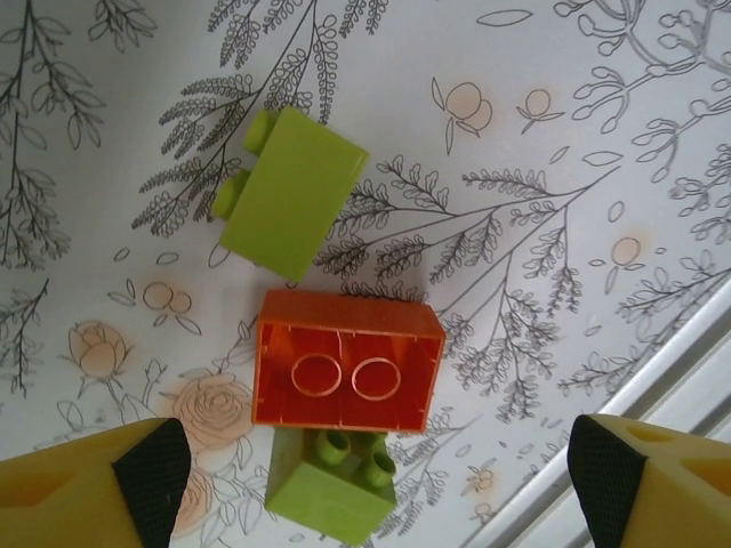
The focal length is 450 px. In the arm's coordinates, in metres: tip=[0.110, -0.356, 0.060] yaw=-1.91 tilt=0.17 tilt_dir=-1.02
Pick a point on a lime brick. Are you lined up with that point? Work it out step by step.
Lime brick: pixel (332, 485)
Where the gripper would land: (366, 374)
Offset right in the image ~ -0.011 m
Offset up in the image ~ -0.027 m
Image right, in the arm's axes = (cos(yaw), sin(yaw)) = (cos(-1.91), sin(-1.91)) = (-0.333, -0.943)
Image up, in the arm's axes = (-sin(yaw), cos(yaw)) = (0.943, -0.333)
Move = offset right * image right + offset up * image up = -0.011 * (-0.333, -0.943) + (-0.027) * (0.943, -0.333) = (-0.022, 0.019) m
New position = tip + move = (0.110, -0.356) + (-0.022, 0.019) = (0.088, -0.337) m
Distance to move = sqrt((-0.022)**2 + 0.019**2) = 0.029 m
Lined up (within 0.02 m)? 0.029 >= 0.02, so no
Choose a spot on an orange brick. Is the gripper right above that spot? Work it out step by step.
Orange brick: pixel (348, 360)
Where the gripper would land: (366, 374)
Offset right in the image ~ -0.004 m
Offset up in the image ~ 0.004 m
Image right, in the arm's axes = (cos(yaw), sin(yaw)) = (cos(-1.91), sin(-1.91)) = (-0.333, -0.943)
Image up, in the arm's axes = (-sin(yaw), cos(yaw)) = (0.943, -0.333)
Move = offset right * image right + offset up * image up = -0.004 * (-0.333, -0.943) + 0.004 * (0.943, -0.333) = (0.005, 0.002) m
New position = tip + move = (0.110, -0.356) + (0.005, 0.002) = (0.115, -0.354) m
Distance to move = sqrt(0.005**2 + 0.002**2) = 0.005 m
Lined up (within 0.02 m)? 0.005 < 0.02, so yes
